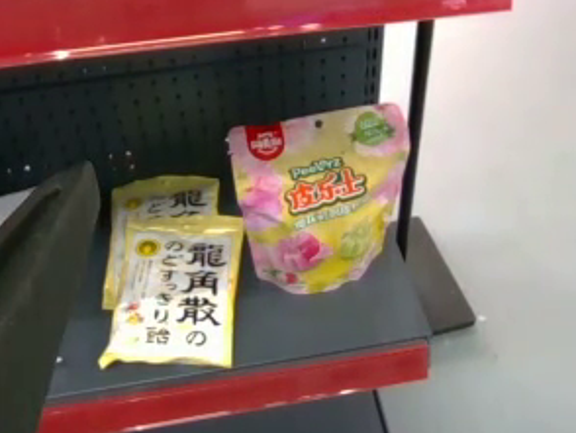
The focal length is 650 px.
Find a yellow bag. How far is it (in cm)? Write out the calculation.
Position in the image: (173, 265)
Opposite edges: (119, 287), (234, 299)
Span in pixels = sqrt((234 - 119)^2 + (299 - 287)^2) = 116 px
Actual span ≈ 12.5 cm
Depth = focal length * actual span / span in pixels = 650 * 12.5 / 116 = 70.0 cm
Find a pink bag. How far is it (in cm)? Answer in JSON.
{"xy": [320, 192], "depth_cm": 65.5}
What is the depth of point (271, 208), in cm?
65.5
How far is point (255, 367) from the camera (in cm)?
66.6
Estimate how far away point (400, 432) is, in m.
1.234
